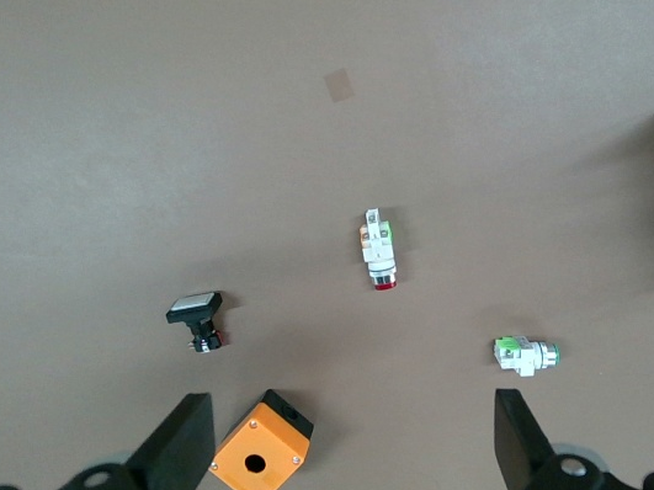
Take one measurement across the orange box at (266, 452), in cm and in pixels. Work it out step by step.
Real size ≈ 7.6 cm
Edges: (237, 426), (291, 474)
Size in the image = √((291 − 237)² + (474 − 426)²) = 72 px
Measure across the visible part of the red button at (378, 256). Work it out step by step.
Real size ≈ 8.4 cm
Edges: (372, 210), (384, 290)
Size in the image = √((384 − 372)² + (290 − 210)²) = 81 px
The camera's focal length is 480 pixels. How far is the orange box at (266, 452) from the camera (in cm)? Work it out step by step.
Distance = focal length × real size ÷ size in the image = 480 × 7.6 ÷ 72 = 50.7 cm
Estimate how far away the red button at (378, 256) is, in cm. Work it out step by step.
Distance = focal length × real size ÷ size in the image = 480 × 8.4 ÷ 81 = 49.8 cm
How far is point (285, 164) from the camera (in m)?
0.505
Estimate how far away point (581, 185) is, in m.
0.503
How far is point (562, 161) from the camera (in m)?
0.499
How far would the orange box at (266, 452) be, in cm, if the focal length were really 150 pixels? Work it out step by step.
Distance = focal length × real size ÷ size in the image = 150 × 7.6 ÷ 72 = 15.8 cm
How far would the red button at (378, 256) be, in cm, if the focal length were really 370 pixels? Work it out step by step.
Distance = focal length × real size ÷ size in the image = 370 × 8.4 ÷ 81 = 38.4 cm
